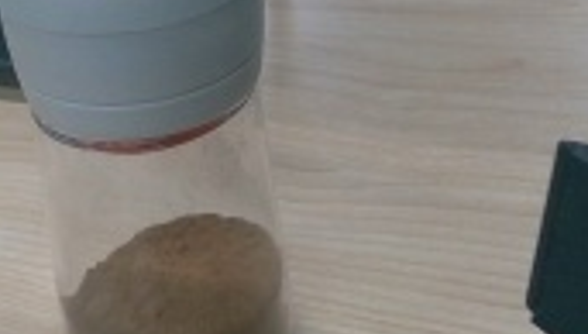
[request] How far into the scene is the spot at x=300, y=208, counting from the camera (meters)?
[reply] 0.286
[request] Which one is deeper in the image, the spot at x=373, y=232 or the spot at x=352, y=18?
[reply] spot at x=352, y=18
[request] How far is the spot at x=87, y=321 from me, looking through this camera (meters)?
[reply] 0.183
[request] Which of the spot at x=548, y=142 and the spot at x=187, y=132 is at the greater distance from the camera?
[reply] spot at x=548, y=142
